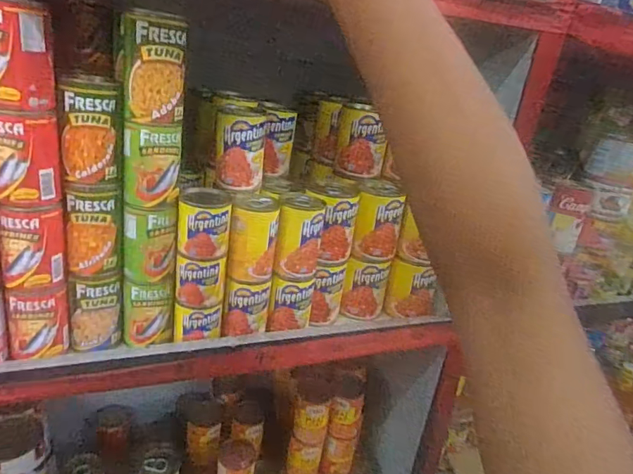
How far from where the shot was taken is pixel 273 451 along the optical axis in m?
0.875

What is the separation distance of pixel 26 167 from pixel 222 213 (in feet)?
0.559

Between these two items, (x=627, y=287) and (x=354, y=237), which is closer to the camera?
(x=354, y=237)

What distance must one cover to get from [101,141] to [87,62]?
12.9cm

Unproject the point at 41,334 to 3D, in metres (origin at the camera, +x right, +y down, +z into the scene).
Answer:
(-0.264, 0.094, 0.434)

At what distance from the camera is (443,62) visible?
23.2 centimetres

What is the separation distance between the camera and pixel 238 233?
0.478 m

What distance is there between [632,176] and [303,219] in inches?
21.04

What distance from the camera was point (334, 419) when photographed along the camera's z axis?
0.696 meters

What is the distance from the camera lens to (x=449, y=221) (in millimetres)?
258

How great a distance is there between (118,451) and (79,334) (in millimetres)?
411

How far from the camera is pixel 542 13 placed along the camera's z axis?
1.613 feet

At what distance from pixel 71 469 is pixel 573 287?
30.71 inches

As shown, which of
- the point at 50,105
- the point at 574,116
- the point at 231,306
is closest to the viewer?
the point at 50,105

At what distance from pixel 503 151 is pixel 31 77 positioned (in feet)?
1.145

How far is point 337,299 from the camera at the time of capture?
0.596 metres

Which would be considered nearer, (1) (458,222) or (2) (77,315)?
(1) (458,222)

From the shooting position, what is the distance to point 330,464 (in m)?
0.733

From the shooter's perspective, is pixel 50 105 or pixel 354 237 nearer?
pixel 50 105

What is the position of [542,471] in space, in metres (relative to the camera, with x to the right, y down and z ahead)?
(0.120, 0.125, 0.252)

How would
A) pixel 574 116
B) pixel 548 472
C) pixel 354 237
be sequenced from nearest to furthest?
pixel 548 472 < pixel 354 237 < pixel 574 116

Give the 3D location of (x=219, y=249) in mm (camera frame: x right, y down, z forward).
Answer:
(-98, 12, 463)

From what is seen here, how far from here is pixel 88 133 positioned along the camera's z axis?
394 mm
